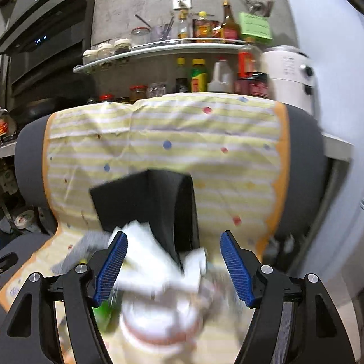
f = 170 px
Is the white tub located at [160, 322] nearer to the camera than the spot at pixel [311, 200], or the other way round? the white tub located at [160, 322]
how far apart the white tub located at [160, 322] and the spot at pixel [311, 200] about 33.7 cm
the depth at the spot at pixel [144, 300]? about 18.9 cm
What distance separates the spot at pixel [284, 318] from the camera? about 19.5 cm
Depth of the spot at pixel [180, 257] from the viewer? about 24.1 cm
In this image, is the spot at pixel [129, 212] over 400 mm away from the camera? no
